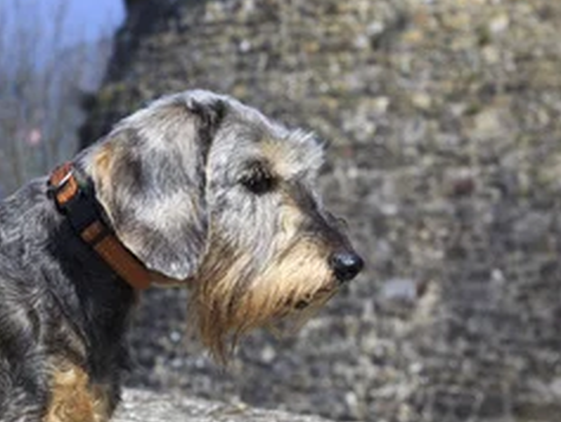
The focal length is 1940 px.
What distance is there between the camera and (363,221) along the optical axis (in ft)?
46.3

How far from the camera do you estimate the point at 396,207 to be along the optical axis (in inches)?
553

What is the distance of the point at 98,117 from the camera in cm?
1598

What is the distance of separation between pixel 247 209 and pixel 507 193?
33.5 ft

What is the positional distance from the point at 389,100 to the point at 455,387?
2.11m

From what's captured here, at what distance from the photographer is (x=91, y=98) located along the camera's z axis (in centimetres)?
1672

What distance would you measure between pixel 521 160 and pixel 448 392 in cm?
171

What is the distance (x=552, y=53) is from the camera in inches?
540

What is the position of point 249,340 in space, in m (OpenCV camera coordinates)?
(-0.22, 0.94, 14.07)

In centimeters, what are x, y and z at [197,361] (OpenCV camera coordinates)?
(-63, 114, 1466)

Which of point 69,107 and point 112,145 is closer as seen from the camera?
point 112,145

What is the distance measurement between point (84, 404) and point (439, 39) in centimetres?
1054

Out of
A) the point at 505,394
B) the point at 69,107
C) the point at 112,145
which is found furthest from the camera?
the point at 69,107

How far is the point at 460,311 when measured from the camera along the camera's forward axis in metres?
13.9

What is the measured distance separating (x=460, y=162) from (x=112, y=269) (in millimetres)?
10352

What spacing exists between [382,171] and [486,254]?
3.17 feet

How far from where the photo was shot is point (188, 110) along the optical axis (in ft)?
12.2

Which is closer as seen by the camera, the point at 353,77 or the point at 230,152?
the point at 230,152

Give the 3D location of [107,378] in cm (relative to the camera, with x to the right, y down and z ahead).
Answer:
(-33, 32, 373)

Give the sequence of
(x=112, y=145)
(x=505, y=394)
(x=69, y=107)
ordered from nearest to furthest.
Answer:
(x=112, y=145) → (x=505, y=394) → (x=69, y=107)

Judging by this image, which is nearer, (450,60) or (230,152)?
(230,152)

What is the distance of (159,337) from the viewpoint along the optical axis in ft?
48.9

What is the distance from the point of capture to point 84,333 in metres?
3.68
